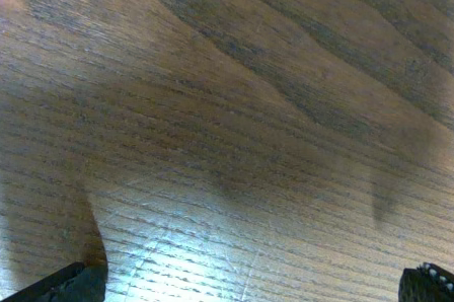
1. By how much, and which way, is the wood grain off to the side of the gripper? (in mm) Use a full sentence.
The lateral shift required before the jaws line up with the wood grain is 5 millimeters right.
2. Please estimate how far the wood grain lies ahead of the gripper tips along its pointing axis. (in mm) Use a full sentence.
Measured along the approach axis, the fingertips are short of the wood grain by 22 millimeters.
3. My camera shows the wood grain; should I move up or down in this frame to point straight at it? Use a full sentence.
For the jaws to point directly at the wood grain, the camera frame direction is up.
